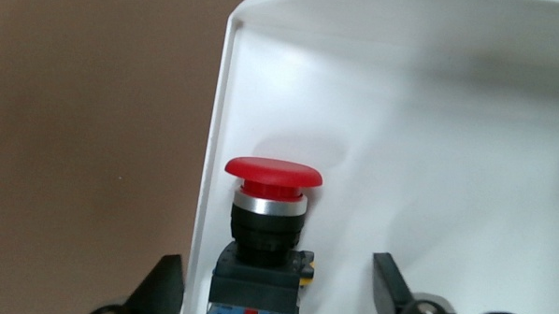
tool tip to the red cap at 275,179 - 5.3 centimetres.
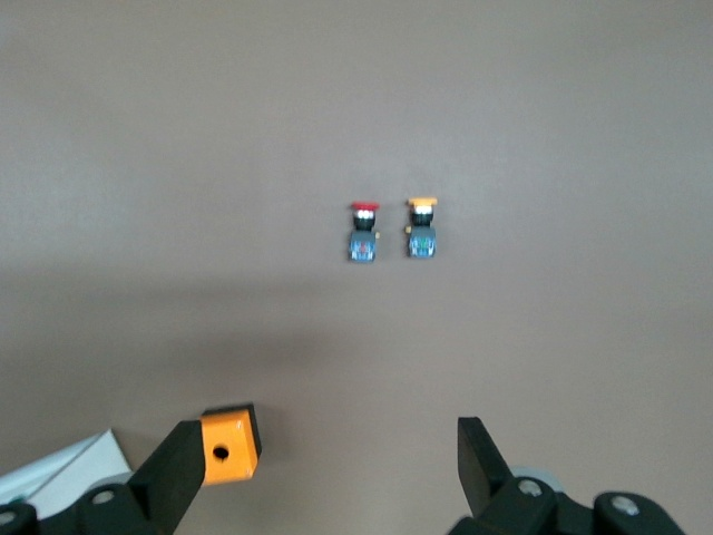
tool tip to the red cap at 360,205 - 42.8 centimetres.
